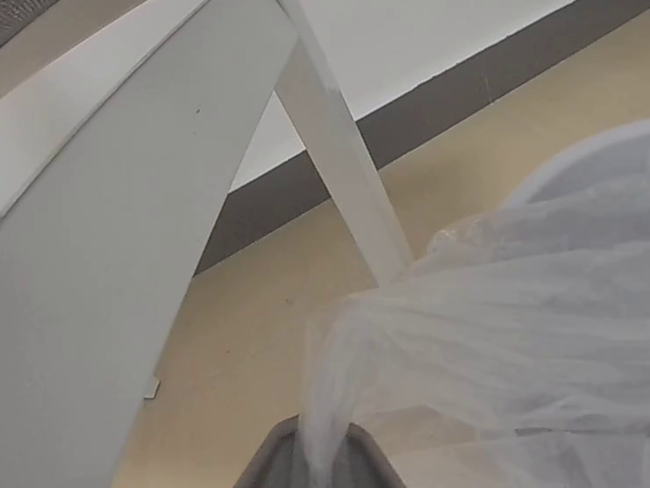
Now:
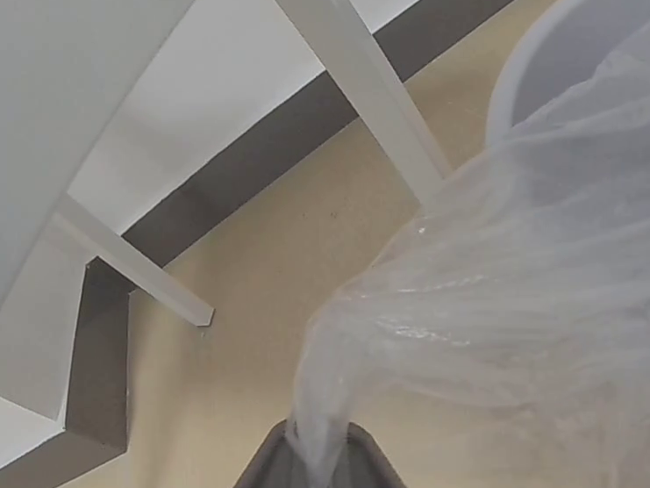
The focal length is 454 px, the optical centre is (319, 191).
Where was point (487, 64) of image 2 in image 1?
[453, 168]
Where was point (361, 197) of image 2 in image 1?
[319, 286]
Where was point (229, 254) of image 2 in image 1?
[178, 323]
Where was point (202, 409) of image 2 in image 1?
[136, 482]
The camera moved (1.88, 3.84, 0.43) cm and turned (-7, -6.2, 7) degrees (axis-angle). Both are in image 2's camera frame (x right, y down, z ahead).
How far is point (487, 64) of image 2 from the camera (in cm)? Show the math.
Match in image 1: (453, 168)
Lens distortion: too large to triangulate
Depth ~ 58.8 cm
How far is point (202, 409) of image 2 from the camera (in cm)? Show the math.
Match in image 1: (136, 482)
Lens distortion: too large to triangulate
Depth ~ 50.1 cm
